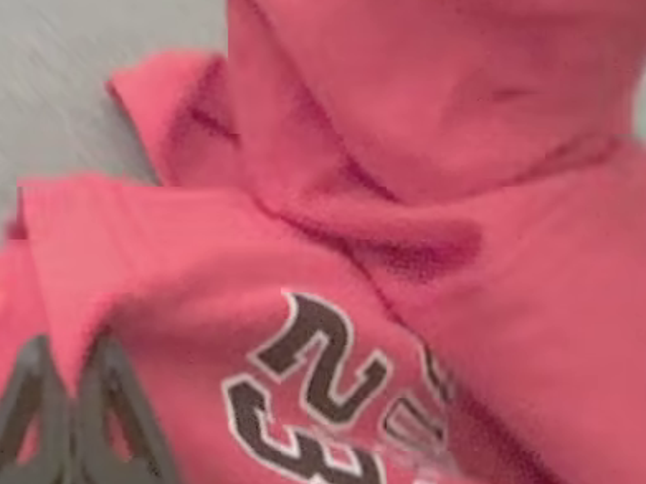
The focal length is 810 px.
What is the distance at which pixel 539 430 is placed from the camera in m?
0.148

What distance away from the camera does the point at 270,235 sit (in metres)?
0.156

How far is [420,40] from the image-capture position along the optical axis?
0.146 meters

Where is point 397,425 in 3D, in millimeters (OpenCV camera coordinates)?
(12, 32, 147)

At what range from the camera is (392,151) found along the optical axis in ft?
0.496

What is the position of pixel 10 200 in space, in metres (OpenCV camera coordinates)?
(-0.070, -0.010, 0.177)

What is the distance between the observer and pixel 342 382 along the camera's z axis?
0.141 m

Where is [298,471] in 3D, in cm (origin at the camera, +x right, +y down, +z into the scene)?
(-0.4, 3.5, 12.7)

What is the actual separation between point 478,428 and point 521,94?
0.058 m

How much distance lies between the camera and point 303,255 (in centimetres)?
15.2

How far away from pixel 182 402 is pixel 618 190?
0.087 m

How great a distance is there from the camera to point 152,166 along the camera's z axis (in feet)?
0.635

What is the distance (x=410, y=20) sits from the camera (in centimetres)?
14.4

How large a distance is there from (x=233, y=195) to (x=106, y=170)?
0.151 feet

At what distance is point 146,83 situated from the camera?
20.3 cm
